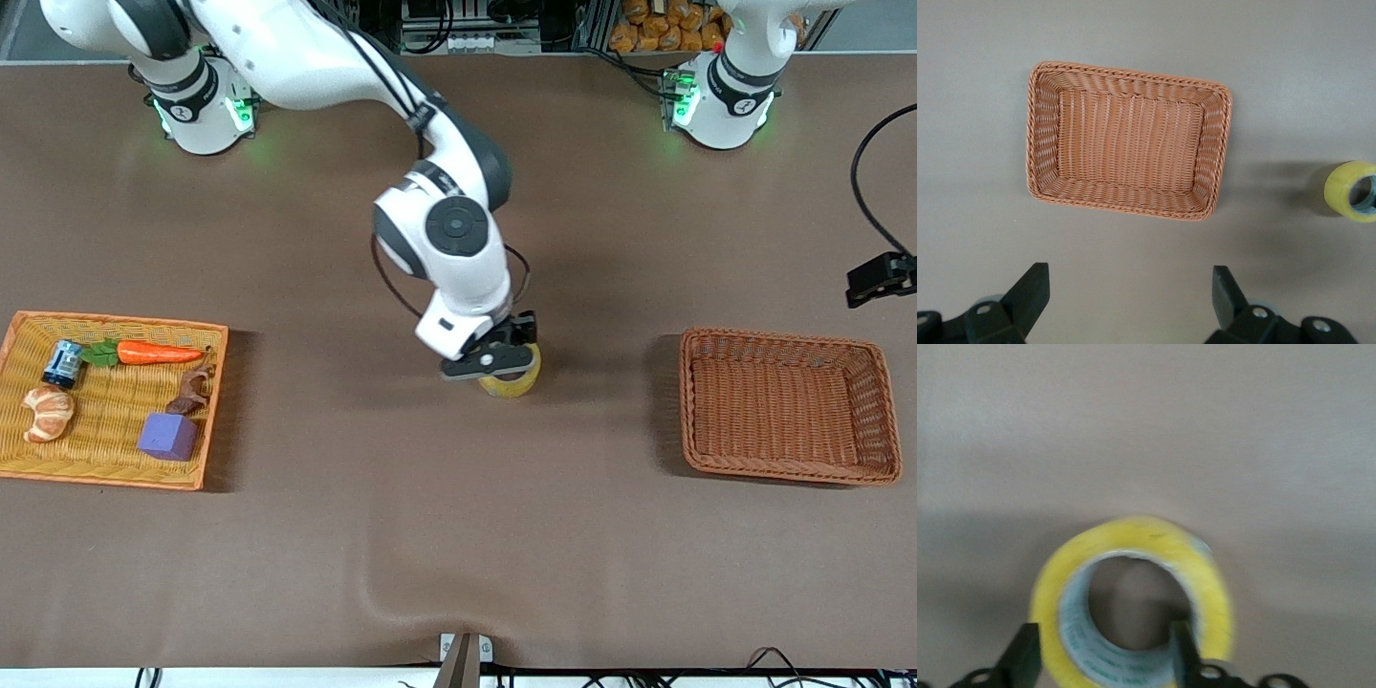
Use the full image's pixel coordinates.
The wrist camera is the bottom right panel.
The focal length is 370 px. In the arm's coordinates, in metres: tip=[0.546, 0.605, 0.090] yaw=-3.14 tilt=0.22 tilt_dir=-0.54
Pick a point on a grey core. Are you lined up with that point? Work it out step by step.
Grey core: pixel (1109, 639)
Spot straight below the gripper: (1131, 599)
Error right in the image: about -0.014 m
Error up in the image: about -0.026 m
Image right, in the arm's axes = (cos(yaw), sin(yaw)) = (cos(-3.14), sin(-3.14)) = (-1.000, -0.002)
Image up, in the arm's axes = (-sin(yaw), cos(yaw)) = (0.002, -1.000)
Move = error right * image right + error up * image up = -0.014 * (-1.000, -0.002) + (-0.026) * (0.002, -1.000) = (0.014, 0.026) m
Target = tip + move = (0.546, 0.605) + (0.014, 0.026) = (0.560, 0.631) m
Length of the move = sqrt(0.014^2 + 0.026^2) = 0.030 m
Lined up (within 0.02 m)? 0.030 >= 0.02, so no
